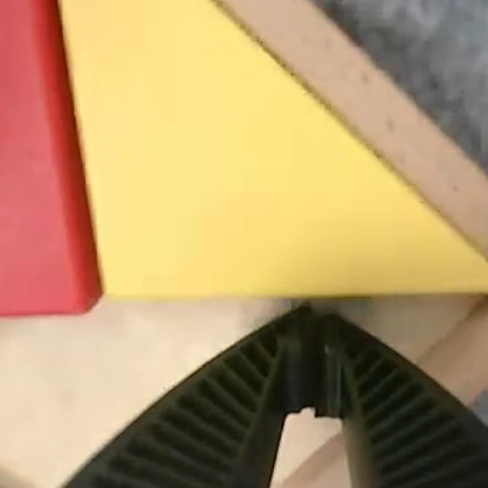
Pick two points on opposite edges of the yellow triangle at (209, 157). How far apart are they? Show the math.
True span ≈ 4.5 cm
Endpoints: (101, 272), (288, 75)
Apparent span = √((288 - 101)² + (272 - 75)²) = 272 px
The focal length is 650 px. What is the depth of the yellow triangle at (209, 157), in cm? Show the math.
Depth = focal length × true span / apparent span = 650 × 4.5 / 272 = 10.8 cm
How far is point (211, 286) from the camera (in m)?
0.110
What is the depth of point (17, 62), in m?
0.098
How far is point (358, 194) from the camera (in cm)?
10.6
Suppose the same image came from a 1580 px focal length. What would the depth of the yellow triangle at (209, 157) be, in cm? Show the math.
Depth = focal length × true span / apparent span = 1580 × 4.5 / 272 = 26.1 cm
